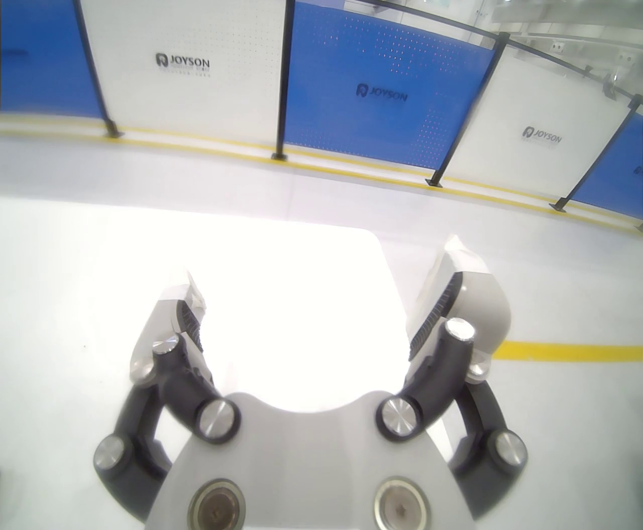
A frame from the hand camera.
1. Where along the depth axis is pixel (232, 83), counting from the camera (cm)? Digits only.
175.3
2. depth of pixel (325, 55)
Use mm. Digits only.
1638
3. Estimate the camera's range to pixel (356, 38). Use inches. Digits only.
61.7
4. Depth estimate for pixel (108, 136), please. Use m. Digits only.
1.981
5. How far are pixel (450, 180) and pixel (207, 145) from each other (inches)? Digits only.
88.4
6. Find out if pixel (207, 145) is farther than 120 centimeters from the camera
yes
